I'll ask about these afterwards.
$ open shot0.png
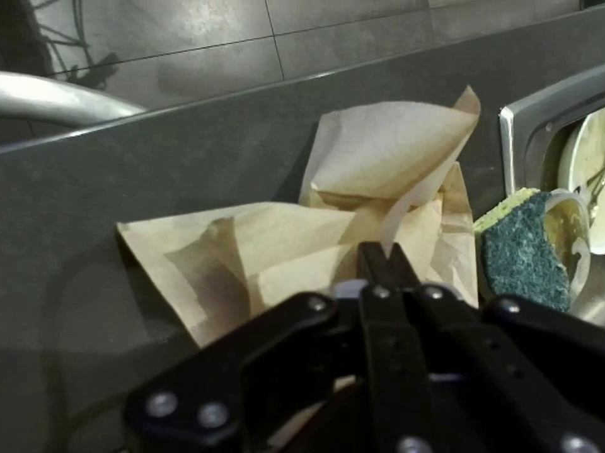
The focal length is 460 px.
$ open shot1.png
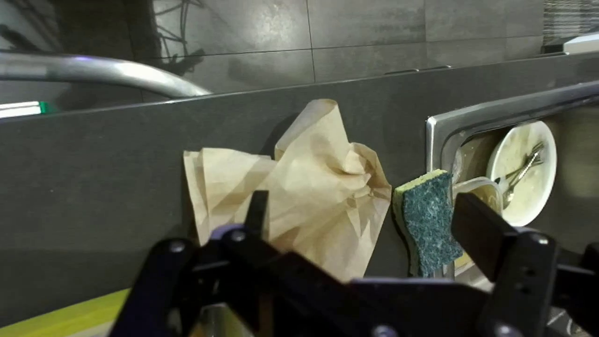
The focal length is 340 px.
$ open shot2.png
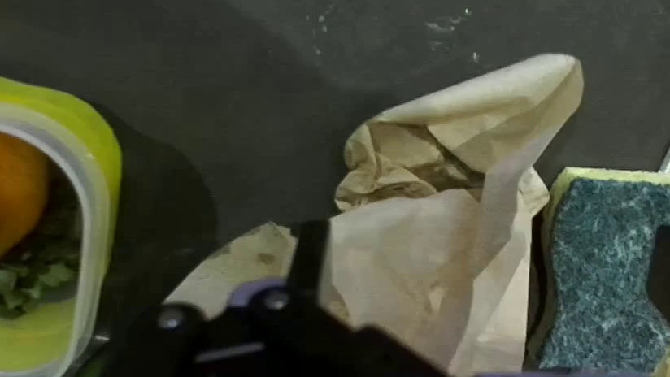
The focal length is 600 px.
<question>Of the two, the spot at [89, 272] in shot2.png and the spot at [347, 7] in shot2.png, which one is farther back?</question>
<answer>spot at [347, 7] in shot2.png</answer>
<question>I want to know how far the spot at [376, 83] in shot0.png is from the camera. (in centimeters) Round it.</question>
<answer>26</answer>
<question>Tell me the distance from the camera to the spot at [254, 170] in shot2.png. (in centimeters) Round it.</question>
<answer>28</answer>
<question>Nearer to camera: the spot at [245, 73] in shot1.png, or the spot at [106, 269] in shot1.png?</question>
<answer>spot at [106, 269] in shot1.png</answer>
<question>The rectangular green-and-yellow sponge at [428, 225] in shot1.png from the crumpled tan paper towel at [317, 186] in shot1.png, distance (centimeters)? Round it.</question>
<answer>19</answer>
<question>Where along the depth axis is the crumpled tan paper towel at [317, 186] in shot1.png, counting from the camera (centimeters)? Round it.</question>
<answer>25</answer>
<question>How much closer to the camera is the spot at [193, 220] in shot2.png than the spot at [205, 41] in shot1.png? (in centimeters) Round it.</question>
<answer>75</answer>
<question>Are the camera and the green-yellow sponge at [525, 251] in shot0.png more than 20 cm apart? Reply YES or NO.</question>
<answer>YES</answer>
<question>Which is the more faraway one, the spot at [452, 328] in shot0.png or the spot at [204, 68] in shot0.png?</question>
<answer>spot at [204, 68] in shot0.png</answer>
